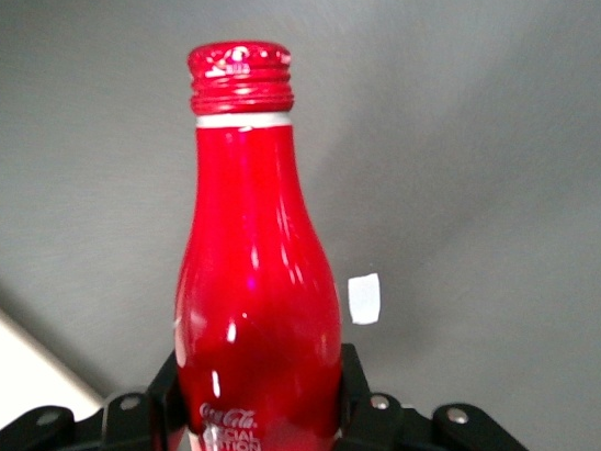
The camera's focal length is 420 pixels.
Depth reading at the spot at pixel (78, 49) (centimeters)?
21.5

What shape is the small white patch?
It is roughly rectangular.

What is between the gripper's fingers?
A red Coca-Cola bottle is between the gripper's fingers.

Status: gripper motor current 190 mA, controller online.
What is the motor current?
190 mA

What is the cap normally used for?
It is used to seal the container so the drink doesn't spill.

